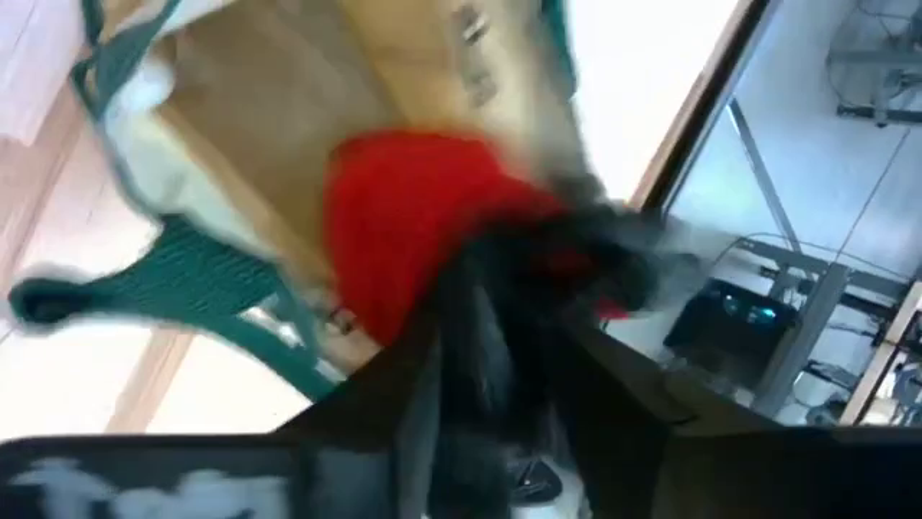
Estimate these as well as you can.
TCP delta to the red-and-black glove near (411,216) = 23mm to the left, then 23mm up, then 19mm forward
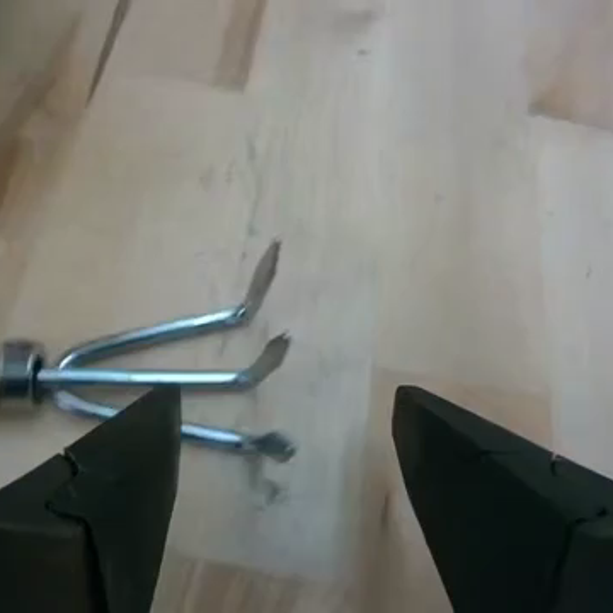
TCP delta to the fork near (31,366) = 54mm to the left, then 5mm up, then 7mm forward
